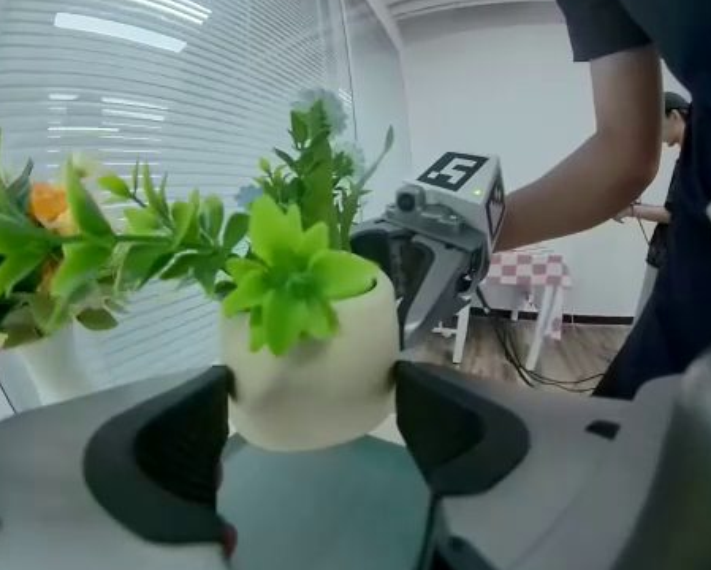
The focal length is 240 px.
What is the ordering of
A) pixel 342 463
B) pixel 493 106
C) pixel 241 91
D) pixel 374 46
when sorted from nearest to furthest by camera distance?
1. pixel 342 463
2. pixel 241 91
3. pixel 374 46
4. pixel 493 106

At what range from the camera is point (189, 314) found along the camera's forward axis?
36.0 cm

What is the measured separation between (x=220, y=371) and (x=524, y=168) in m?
2.186

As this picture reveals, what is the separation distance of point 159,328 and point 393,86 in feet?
6.224

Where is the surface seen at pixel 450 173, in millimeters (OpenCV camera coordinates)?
(79, -88, 177)

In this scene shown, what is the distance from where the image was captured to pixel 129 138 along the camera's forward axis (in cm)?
21.0

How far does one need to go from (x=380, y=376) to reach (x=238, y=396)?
54 mm

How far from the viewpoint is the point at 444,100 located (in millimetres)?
1603

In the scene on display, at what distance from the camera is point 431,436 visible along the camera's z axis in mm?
73

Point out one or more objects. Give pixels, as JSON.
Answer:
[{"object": "green tray", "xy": [315, 532]}]

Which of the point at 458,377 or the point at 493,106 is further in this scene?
the point at 493,106

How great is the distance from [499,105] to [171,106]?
7.152 ft

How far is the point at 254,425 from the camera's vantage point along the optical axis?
8.0 centimetres

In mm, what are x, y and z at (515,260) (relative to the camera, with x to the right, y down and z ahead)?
(915, -120, 1265)

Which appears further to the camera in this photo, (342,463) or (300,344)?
(342,463)

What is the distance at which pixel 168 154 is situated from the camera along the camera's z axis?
0.274m

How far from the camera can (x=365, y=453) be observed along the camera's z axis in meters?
0.252

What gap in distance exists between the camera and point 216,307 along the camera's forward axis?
1.349 ft
